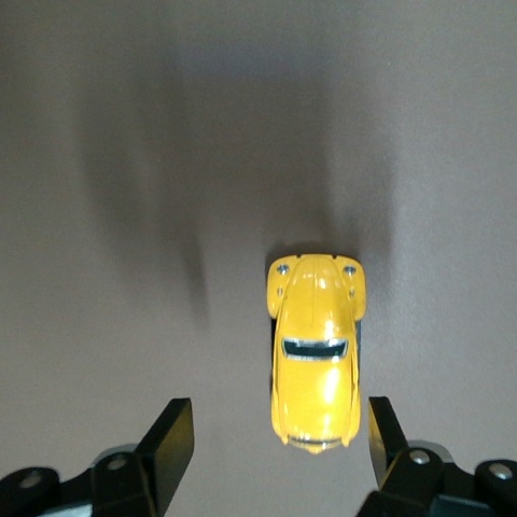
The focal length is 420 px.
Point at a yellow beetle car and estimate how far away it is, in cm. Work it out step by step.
Position in the image: (317, 291)
Opposite edges: (316, 254), (316, 452)
Apparent size = 452 − 254 = 198 px
True size ≈ 9.1 cm
Distance from the camera = focal length × true size ÷ apparent size = 420 × 9.1 ÷ 198 = 19.3 cm
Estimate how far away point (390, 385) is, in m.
0.223
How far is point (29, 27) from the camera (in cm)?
18.4
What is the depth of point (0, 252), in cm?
21.1
